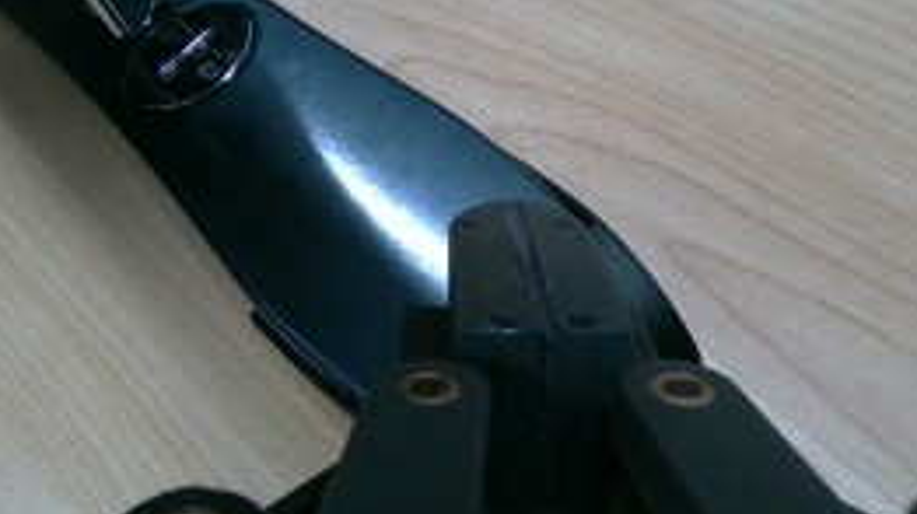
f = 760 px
Query: Is the oval metal plate near (x=197, y=50) lost if only the right half of the frame is kept?
Result: yes
Query: To set a sponge in the opposite half of the image from the oval metal plate near (x=197, y=50), should the robot put it in the right or left half?
Result: right
